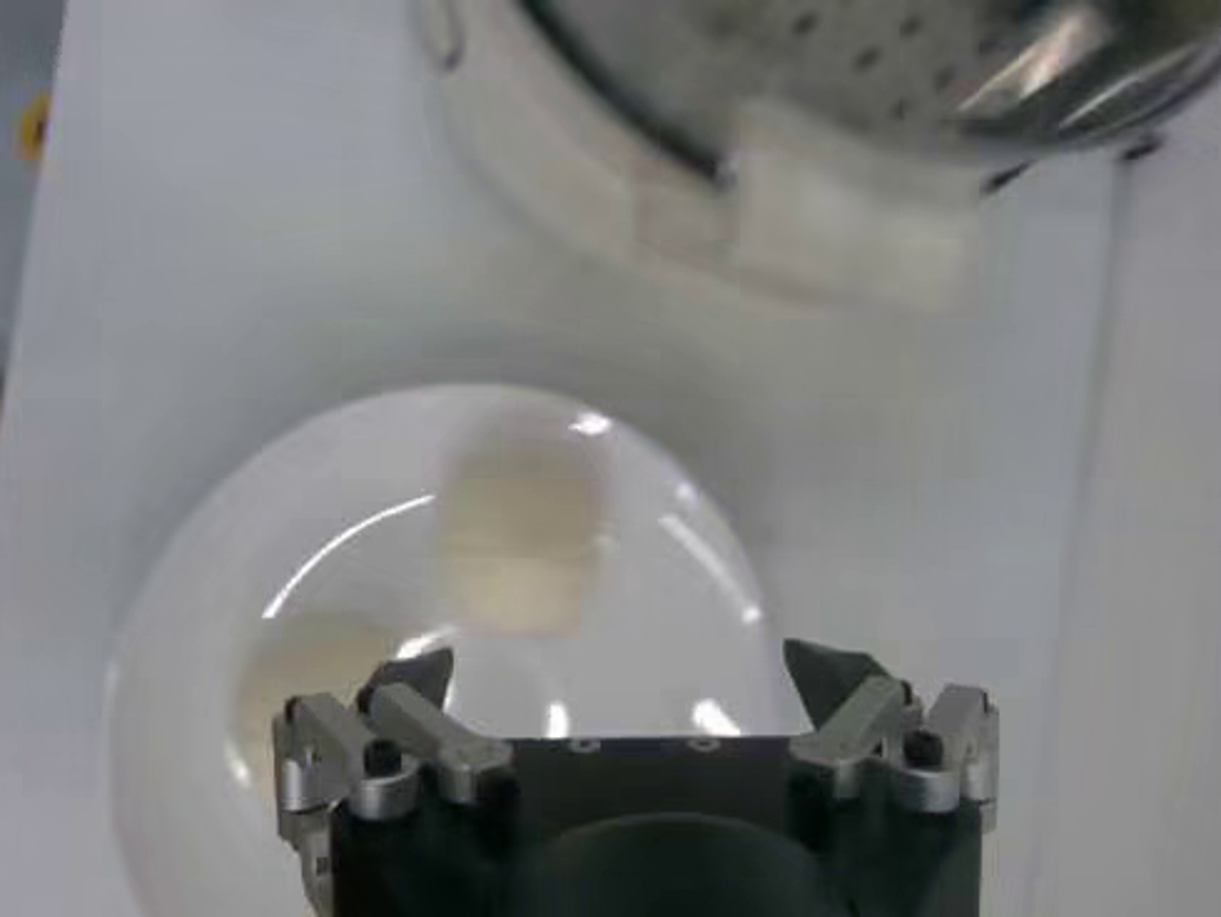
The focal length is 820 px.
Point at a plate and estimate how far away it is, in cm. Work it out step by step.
Pixel: (467, 517)
Edge pixels: (104, 741), (719, 513)
Apparent size = sqrt((719 - 104)^2 + (741 - 513)^2) = 656 px
Physical size: about 29.0 cm
Distance from the camera = focal length * physical size / apparent size = 820 * 29.0 / 656 = 36.2 cm
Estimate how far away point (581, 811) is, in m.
0.146
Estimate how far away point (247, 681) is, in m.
0.364
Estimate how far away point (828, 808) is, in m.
0.149
